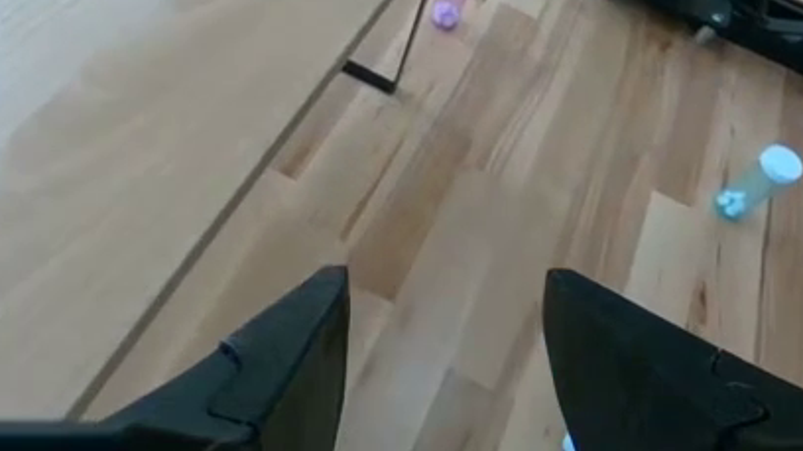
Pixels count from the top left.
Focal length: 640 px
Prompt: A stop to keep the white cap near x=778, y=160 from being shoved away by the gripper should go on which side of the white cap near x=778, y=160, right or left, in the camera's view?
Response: Right

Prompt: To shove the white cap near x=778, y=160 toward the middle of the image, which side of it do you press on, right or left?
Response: Right

